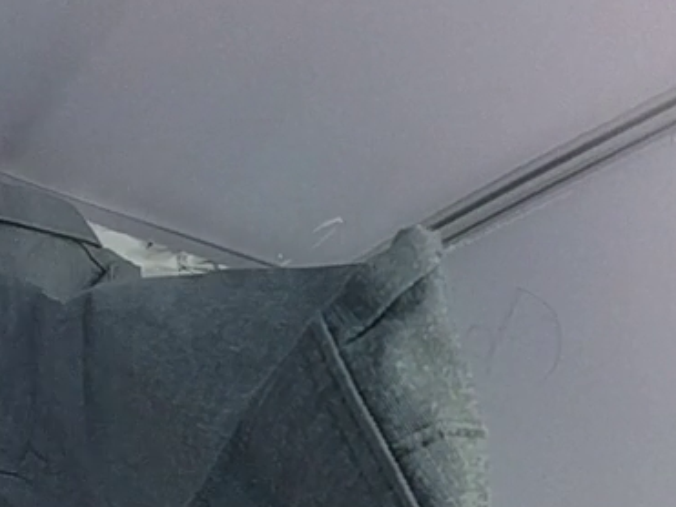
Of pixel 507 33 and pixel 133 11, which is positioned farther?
pixel 507 33

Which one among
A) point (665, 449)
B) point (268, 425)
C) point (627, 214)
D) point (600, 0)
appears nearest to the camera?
point (268, 425)

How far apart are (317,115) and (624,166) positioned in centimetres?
33.0

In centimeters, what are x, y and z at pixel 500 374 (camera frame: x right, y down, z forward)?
(17.0, 12.7, 62.1)

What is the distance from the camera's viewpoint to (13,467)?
1.084ft

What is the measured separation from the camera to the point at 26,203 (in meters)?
0.425

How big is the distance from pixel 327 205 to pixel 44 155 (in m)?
0.284

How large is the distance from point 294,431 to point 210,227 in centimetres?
52.9

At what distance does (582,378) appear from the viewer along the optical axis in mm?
565

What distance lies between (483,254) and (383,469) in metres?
0.611

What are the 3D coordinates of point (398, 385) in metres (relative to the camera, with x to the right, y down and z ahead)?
(0.009, 0.020, 0.090)

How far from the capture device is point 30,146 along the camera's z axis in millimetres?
446

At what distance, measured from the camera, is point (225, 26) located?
1.320 feet

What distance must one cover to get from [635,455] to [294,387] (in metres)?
0.527

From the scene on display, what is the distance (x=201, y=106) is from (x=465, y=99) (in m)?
0.228

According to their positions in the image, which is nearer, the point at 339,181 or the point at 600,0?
the point at 600,0

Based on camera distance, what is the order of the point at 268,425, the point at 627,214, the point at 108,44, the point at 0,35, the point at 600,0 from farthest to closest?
the point at 627,214, the point at 600,0, the point at 108,44, the point at 0,35, the point at 268,425

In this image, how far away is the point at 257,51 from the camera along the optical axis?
43.1cm

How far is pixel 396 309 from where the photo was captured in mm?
99

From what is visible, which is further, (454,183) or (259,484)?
(454,183)

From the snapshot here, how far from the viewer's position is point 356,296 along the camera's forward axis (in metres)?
0.100

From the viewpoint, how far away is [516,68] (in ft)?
1.643

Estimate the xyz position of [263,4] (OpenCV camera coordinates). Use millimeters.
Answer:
(-53, -169, 395)
